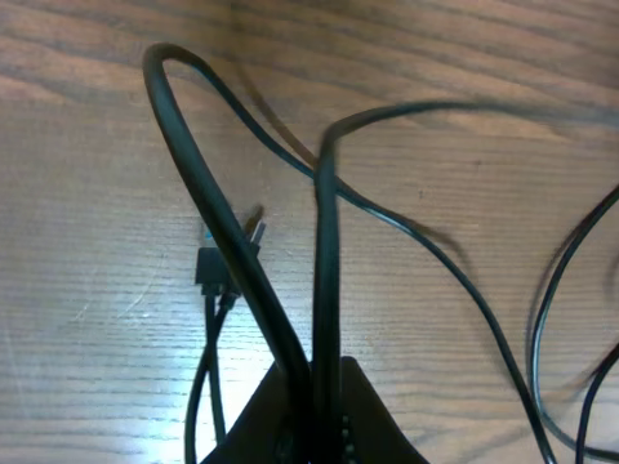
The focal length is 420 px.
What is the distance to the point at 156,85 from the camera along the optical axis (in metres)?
0.196

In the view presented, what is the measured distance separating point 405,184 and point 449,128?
41mm

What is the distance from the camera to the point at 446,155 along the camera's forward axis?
23.5 centimetres

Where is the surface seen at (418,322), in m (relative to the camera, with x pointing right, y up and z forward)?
(0.064, -0.053, 0.244)

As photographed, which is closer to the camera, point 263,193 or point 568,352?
point 263,193

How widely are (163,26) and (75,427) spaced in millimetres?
206

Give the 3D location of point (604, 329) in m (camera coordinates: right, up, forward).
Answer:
(0.195, -0.064, 0.271)

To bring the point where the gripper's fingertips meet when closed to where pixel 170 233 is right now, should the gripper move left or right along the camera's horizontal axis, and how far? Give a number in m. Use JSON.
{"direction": "left", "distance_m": 0.070}

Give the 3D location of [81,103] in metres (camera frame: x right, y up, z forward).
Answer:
(-0.107, 0.060, 0.197)

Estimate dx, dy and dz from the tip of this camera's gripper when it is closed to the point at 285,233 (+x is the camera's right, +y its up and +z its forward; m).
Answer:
(-0.013, 0.033, 0.128)

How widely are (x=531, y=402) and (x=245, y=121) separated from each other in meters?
0.249

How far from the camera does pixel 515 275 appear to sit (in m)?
0.253

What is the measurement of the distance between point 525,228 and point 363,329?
116 millimetres

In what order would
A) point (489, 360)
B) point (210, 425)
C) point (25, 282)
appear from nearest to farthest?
point (25, 282), point (210, 425), point (489, 360)

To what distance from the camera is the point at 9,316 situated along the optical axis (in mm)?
203

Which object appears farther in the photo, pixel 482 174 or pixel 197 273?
pixel 482 174

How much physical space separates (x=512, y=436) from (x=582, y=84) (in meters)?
0.224

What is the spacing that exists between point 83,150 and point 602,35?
0.974 ft

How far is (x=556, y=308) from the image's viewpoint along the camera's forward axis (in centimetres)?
26.1

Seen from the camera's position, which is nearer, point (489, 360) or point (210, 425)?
point (210, 425)

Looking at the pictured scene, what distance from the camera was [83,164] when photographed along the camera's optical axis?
201 millimetres

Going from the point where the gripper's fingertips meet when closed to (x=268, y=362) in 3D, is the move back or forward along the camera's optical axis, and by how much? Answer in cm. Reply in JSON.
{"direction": "forward", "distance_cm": 13.5}

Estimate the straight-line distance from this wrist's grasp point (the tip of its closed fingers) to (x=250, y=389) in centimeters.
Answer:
14.9

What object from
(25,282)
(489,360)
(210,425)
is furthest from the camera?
(489,360)

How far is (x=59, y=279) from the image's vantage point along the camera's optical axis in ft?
0.672

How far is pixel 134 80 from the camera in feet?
0.657

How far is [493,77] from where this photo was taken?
9.23 inches
